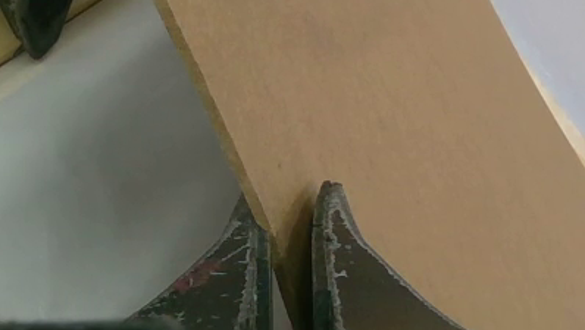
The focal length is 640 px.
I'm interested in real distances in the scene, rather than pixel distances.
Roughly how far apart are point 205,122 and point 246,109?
13.2cm

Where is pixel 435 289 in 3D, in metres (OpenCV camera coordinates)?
(0.048, 0.041, 0.215)

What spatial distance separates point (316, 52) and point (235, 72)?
0.148 feet

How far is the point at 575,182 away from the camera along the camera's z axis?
1.554ft

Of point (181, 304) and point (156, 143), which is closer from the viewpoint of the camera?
point (181, 304)

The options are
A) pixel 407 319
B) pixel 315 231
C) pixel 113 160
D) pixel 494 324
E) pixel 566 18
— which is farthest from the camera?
pixel 566 18

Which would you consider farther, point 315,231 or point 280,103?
point 280,103

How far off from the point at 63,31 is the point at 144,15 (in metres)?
0.04

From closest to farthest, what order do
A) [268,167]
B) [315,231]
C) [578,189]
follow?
[315,231] → [268,167] → [578,189]

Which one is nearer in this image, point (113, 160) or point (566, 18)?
point (113, 160)

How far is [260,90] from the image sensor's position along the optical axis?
147mm

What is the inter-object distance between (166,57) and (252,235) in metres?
0.17

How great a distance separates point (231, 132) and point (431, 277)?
0.364 ft

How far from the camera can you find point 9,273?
0.625 feet

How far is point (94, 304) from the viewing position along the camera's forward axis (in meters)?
0.20

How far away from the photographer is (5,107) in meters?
0.21

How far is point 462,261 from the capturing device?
0.24 m

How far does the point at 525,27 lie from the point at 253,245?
554mm

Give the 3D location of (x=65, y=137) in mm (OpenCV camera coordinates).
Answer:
(-78, -10, 221)

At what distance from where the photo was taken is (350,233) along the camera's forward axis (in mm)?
113

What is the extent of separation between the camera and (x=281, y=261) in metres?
0.10

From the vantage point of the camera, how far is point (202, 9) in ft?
0.44

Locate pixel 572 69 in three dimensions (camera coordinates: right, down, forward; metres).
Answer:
(0.267, -0.091, 0.588)
